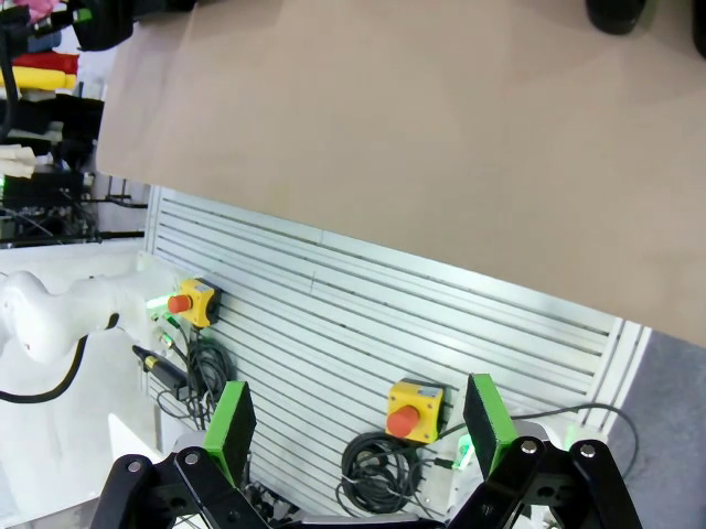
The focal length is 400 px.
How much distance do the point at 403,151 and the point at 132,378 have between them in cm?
210.5

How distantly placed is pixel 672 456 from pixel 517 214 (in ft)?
4.51

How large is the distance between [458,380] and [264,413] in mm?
419

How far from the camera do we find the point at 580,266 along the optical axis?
0.36 metres

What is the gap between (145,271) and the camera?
832 mm

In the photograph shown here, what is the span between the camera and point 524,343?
52.6 cm

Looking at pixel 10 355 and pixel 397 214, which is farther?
pixel 10 355

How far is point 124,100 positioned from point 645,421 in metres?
1.79

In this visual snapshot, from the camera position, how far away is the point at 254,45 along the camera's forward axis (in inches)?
21.07

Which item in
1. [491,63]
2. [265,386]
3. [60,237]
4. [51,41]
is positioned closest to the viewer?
[491,63]

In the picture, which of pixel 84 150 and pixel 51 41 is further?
pixel 84 150

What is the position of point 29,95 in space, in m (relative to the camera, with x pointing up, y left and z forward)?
(0.803, 1.475, 1.267)

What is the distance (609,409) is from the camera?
1.526ft

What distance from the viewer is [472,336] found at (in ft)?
1.85

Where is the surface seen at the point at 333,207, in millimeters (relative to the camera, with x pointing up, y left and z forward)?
(79, 24, 496)

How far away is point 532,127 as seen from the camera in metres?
0.37

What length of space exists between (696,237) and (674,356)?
1.07 meters

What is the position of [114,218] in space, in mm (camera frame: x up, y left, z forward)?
(361, 1637, 2412)

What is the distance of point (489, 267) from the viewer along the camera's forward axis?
16.22 inches

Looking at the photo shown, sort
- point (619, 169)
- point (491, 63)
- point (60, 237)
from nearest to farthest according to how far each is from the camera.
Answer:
point (619, 169)
point (491, 63)
point (60, 237)

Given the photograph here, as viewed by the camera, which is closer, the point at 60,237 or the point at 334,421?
the point at 334,421

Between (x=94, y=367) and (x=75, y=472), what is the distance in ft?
2.05

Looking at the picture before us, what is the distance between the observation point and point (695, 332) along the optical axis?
304 mm
